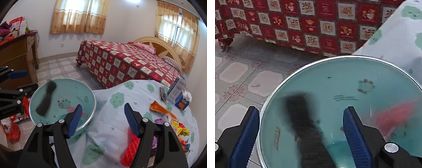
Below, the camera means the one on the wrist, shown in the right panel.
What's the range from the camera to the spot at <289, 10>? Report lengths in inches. The camera is 35.6 inches from the spot at <289, 10>.
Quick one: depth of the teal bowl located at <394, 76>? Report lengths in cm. The teal bowl located at <394, 76> sits about 27.0 centimetres away.
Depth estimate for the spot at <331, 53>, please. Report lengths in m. The camera is 0.987 metres from the spot at <331, 53>.
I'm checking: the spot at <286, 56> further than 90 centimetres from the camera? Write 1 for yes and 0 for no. 1
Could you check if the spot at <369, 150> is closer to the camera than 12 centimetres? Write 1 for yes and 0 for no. 1
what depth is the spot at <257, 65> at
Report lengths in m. 1.276 metres from the camera.
